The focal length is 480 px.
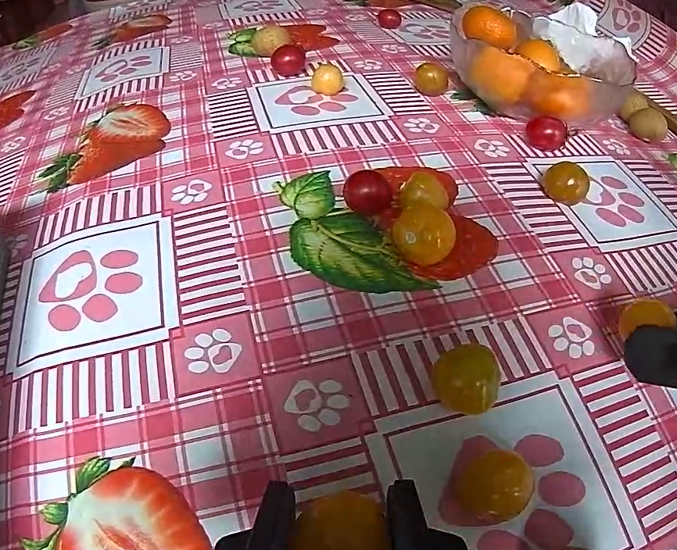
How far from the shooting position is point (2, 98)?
0.342 m

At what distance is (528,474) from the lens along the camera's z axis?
11.6 cm

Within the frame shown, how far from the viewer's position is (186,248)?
0.195 meters

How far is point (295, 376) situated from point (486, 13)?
0.866 ft

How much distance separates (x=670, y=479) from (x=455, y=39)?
26.6 centimetres

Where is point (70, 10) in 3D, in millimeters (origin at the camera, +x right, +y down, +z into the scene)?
(-1956, -2110, 2845)

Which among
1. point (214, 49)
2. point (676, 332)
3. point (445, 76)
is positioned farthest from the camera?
point (214, 49)

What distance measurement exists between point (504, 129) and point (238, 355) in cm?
20.7

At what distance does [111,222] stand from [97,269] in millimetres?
30

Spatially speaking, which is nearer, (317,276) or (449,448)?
(449,448)

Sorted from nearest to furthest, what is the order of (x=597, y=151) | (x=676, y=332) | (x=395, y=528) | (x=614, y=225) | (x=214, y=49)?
(x=395, y=528) < (x=676, y=332) < (x=614, y=225) < (x=597, y=151) < (x=214, y=49)

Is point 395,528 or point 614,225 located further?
point 614,225

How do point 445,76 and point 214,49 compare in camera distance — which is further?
point 214,49

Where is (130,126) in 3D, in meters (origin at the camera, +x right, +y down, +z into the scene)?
(-0.126, -0.096, 0.269)

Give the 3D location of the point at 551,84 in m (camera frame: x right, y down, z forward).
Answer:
(0.115, -0.110, 0.236)

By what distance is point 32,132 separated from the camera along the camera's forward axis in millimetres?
283

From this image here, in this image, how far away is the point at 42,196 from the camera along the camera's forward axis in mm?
229

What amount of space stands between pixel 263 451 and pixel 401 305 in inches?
2.85

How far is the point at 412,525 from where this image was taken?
8.7cm

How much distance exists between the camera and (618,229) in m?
0.212

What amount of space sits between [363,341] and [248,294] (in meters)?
0.047

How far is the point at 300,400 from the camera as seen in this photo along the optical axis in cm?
14.8

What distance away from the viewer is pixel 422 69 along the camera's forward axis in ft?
0.918
